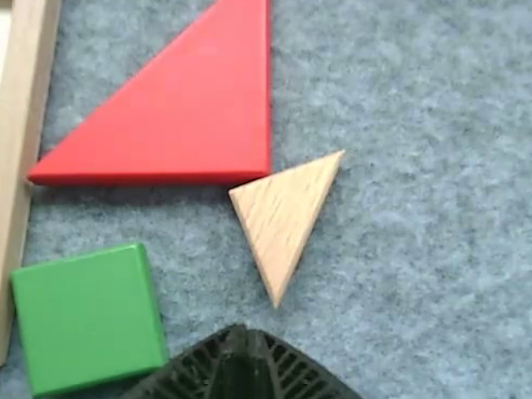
<question>Would the green square at (87,315) make it through a 2 centimeters-wide passage? Return JSON.</question>
<answer>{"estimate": false}</answer>
<question>Estimate how far the small wooden triangle at (284,218) lies from the green square at (87,315) in the physical scene. (in cm) A rough figure will do. Return JSON.</question>
<answer>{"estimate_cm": 6}</answer>
